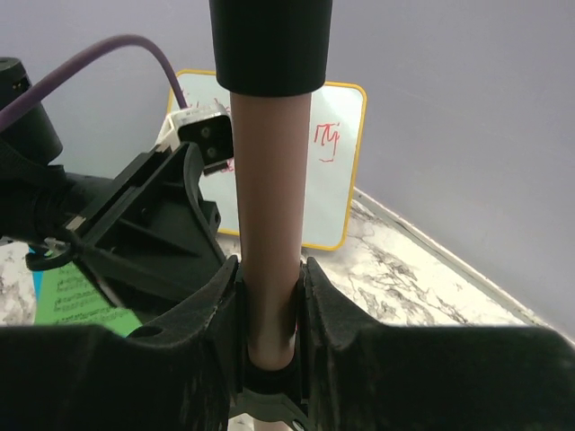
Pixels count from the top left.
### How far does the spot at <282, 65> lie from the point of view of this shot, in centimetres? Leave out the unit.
6.8

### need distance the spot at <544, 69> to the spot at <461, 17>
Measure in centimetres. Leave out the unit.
14.2

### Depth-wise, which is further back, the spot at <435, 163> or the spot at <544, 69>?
spot at <435, 163>

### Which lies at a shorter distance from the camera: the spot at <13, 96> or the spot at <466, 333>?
spot at <466, 333>

